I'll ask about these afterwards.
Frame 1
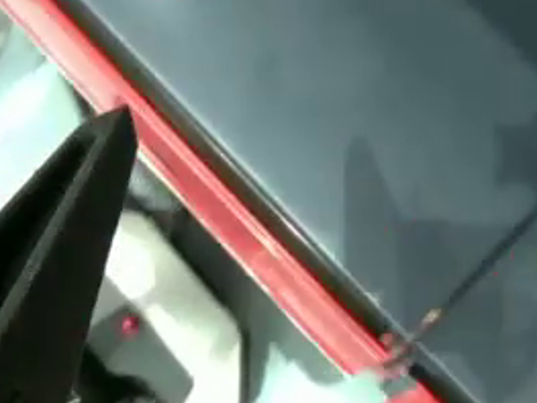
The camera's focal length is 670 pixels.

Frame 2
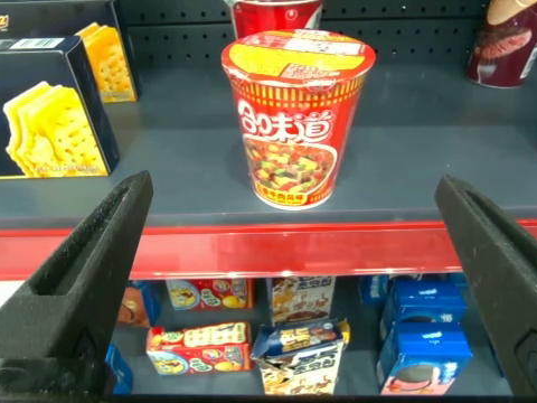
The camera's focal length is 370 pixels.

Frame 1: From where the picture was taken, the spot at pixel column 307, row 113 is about 28.4 cm away.
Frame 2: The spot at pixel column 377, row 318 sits 60.4 cm from the camera.
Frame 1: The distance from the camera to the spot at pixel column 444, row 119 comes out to 27.6 cm.
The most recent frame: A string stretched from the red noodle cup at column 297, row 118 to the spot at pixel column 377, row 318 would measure 49.6 cm.
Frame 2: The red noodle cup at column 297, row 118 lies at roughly 20.1 cm from the camera.
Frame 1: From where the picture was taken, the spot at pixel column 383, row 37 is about 28.4 cm away.
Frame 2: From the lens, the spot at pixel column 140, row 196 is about 11.6 cm away.
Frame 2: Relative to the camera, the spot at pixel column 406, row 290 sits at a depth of 51.6 cm.
